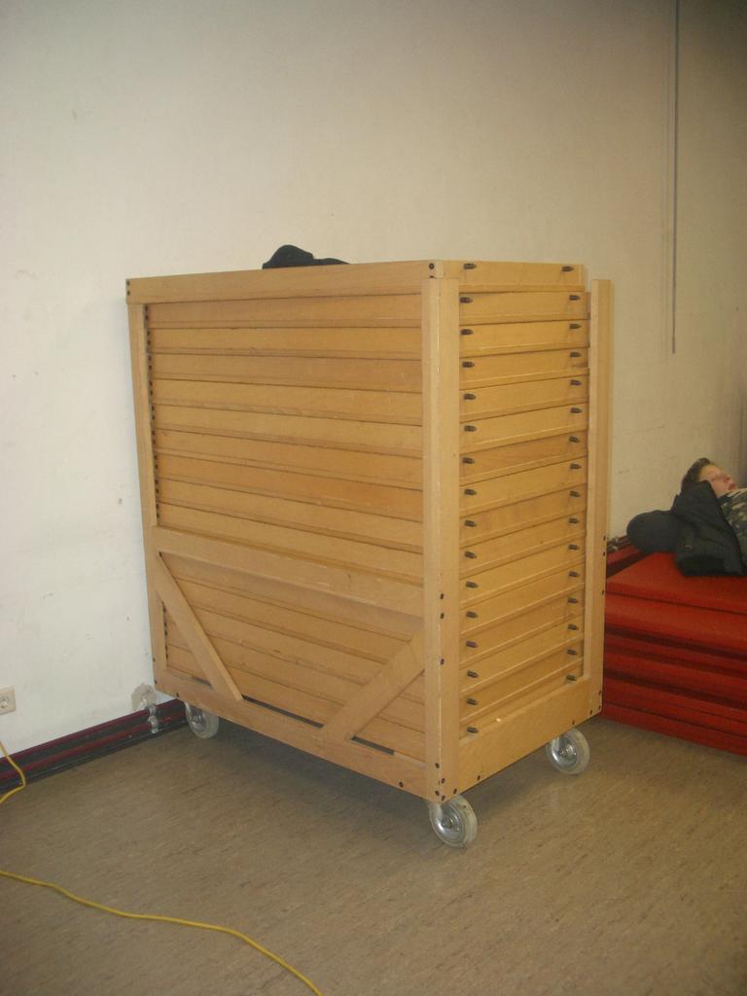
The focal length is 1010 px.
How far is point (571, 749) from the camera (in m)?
3.16
